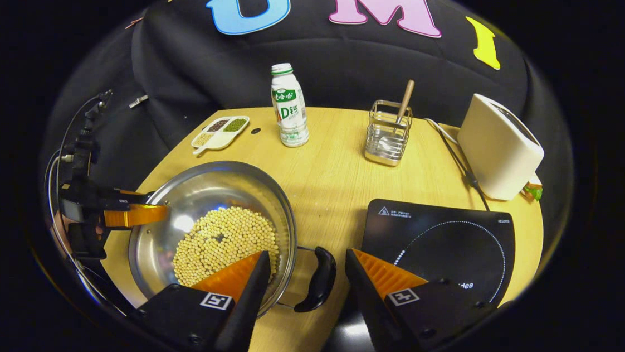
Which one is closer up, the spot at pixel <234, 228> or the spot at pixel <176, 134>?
The spot at pixel <234, 228>.
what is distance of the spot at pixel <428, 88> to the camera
Approximately 45.3 cm.
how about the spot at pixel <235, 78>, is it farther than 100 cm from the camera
Nope.
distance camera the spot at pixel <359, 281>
Approximately 10.1 cm.
